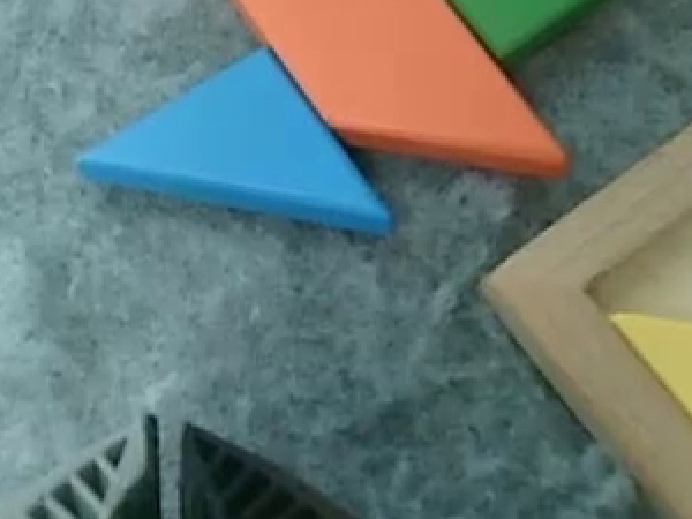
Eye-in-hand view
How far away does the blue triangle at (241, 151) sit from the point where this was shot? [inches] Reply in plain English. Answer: The blue triangle at (241, 151) has a depth from the camera of 5.4 inches.
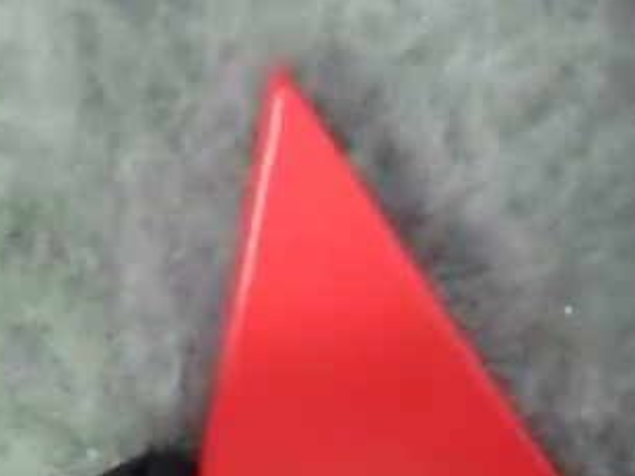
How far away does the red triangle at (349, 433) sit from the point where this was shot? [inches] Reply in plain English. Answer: The red triangle at (349, 433) has a depth from the camera of 4.5 inches.
